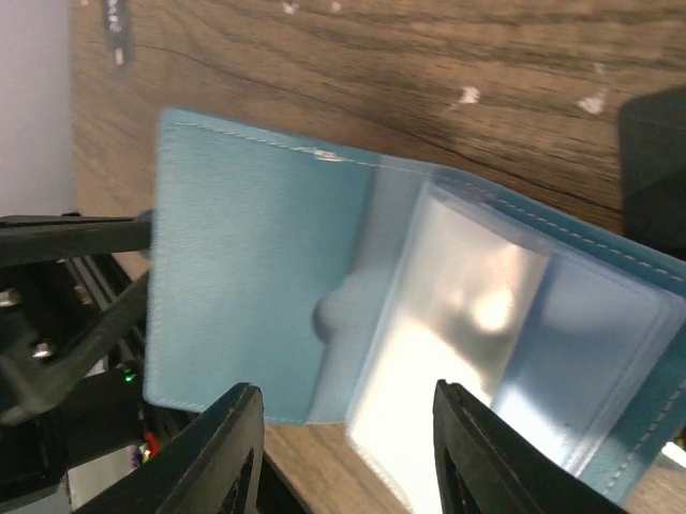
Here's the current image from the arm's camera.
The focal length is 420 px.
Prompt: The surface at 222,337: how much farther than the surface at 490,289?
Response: Approximately 0.8 in.

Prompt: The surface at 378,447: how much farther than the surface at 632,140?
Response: Approximately 1.8 in.

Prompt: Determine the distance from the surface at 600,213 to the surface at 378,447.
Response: Approximately 3.9 in.

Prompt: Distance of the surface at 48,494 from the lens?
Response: Approximately 11.3 in.

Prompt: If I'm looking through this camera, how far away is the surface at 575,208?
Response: Approximately 4.1 in.

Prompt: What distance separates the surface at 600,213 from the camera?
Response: Approximately 3.9 in.

